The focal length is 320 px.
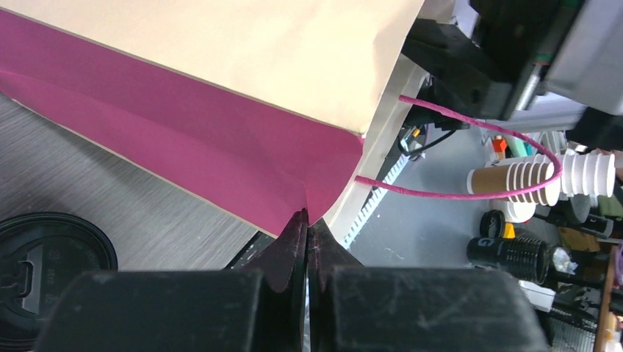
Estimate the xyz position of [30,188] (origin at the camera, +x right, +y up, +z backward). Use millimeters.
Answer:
(-225, -9, -251)

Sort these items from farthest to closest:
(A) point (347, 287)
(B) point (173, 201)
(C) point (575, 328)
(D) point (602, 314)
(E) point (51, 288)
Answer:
(C) point (575, 328), (D) point (602, 314), (B) point (173, 201), (E) point (51, 288), (A) point (347, 287)

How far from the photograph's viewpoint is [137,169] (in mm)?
301

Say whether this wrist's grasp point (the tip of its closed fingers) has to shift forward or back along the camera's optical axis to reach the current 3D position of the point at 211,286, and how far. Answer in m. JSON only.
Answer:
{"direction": "back", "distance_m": 0.117}

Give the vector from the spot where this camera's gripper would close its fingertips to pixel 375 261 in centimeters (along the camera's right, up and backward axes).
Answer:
(10.8, -12.1, -37.7)

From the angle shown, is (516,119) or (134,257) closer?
(134,257)

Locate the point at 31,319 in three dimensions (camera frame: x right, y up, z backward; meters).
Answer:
(-0.197, -0.100, -0.222)

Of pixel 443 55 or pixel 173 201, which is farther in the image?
pixel 173 201

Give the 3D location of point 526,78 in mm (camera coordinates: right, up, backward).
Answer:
(102, 47, -148)

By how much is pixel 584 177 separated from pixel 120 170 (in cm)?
82.7

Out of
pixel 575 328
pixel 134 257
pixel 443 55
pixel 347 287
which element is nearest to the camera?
pixel 347 287

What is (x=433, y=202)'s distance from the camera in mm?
649

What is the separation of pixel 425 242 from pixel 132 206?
1.728 ft

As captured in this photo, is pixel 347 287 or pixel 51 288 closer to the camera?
pixel 347 287

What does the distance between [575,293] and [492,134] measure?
322.7 centimetres

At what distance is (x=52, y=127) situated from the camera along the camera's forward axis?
0.26 m

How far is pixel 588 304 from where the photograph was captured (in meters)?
2.89

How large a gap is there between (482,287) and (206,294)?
0.093 ft

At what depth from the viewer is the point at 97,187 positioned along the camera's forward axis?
0.28 m

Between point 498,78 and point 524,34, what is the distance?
22mm

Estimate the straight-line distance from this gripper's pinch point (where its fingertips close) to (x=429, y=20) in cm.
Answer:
15.5

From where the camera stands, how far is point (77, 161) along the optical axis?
27.0 centimetres

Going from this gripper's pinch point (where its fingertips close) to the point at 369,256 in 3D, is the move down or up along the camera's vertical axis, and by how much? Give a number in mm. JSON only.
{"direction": "down", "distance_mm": 110}

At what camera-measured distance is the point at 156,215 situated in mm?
312

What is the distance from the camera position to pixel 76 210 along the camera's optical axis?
271mm

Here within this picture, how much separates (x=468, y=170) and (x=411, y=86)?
1.996 ft

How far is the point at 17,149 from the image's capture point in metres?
0.25
